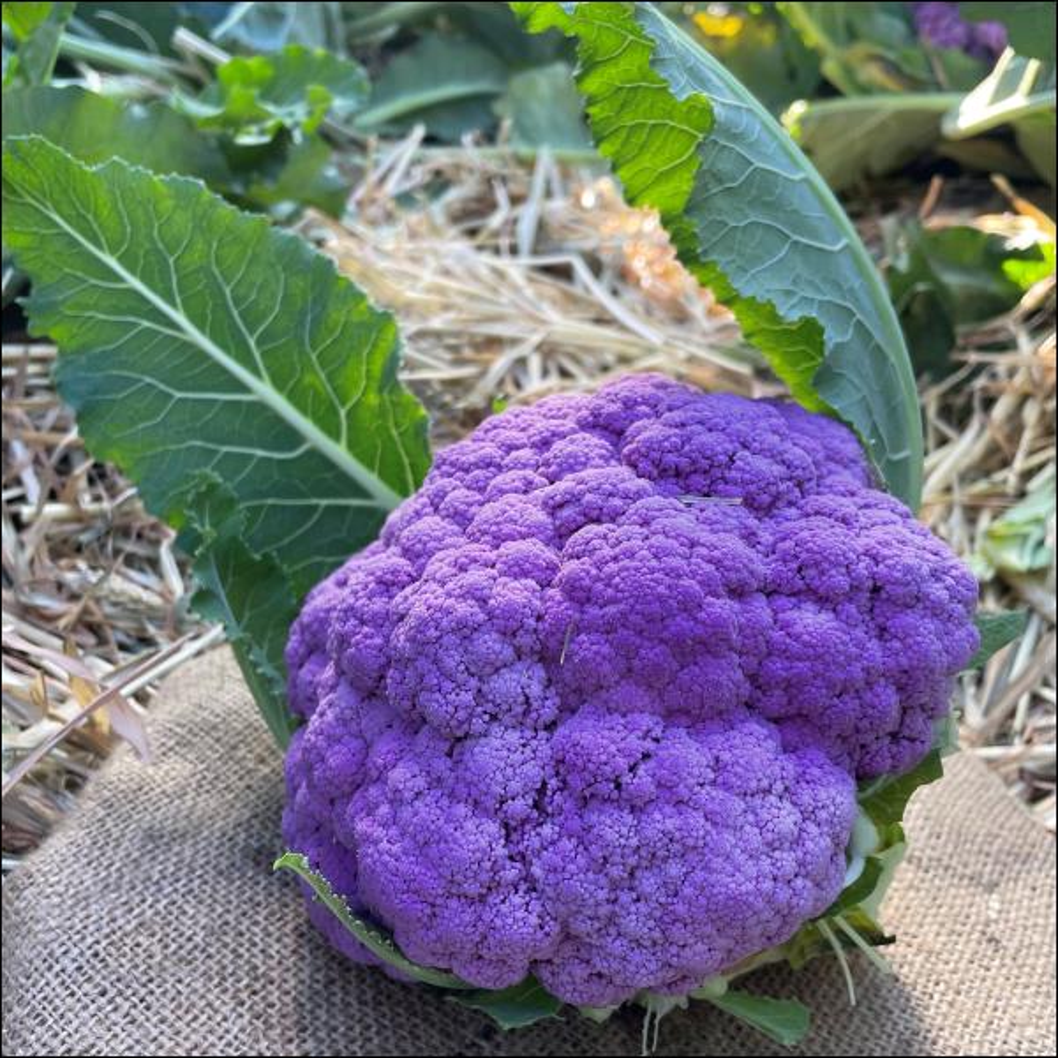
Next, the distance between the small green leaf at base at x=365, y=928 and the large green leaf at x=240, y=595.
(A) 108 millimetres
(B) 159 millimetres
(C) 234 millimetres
(A) 108 millimetres

